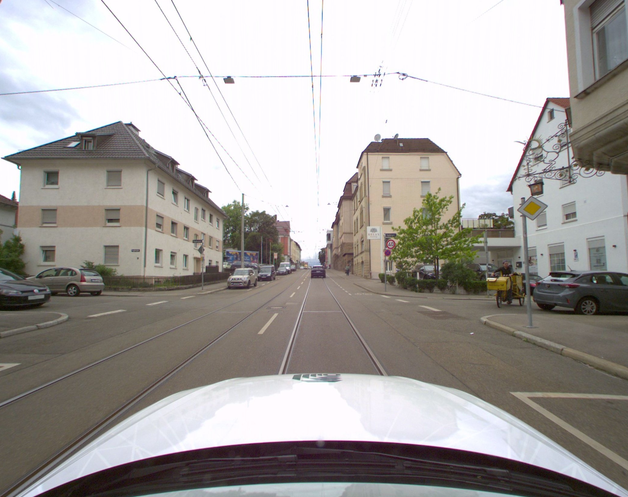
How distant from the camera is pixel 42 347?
18.1 feet

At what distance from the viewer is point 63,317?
8.09 m

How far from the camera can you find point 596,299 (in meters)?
9.07

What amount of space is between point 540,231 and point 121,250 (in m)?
33.7

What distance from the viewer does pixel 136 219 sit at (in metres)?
22.1

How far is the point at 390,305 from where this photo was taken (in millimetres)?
11538

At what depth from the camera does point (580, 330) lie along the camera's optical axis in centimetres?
601

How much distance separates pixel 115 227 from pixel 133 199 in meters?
2.42

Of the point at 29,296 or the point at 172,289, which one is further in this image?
the point at 172,289

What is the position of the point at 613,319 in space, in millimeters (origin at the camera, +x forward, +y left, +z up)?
(7572, -7753, -1806)

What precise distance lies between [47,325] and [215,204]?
35.4m

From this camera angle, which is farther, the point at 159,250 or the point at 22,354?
the point at 159,250

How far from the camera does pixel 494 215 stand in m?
53.8

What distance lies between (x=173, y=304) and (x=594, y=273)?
15.2m

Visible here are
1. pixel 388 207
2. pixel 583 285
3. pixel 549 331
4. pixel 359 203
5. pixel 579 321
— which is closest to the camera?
pixel 549 331

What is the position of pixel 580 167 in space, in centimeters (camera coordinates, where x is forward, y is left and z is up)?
(748, -668, 200)

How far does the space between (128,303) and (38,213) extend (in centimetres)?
1725

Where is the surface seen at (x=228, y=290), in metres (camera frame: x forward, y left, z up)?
(21.54, 6.32, -3.06)

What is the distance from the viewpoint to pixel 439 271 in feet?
66.7

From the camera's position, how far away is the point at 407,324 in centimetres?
743

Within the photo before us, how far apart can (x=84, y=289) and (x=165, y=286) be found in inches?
191

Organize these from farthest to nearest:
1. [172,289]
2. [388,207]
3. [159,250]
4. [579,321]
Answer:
1. [388,207]
2. [159,250]
3. [172,289]
4. [579,321]
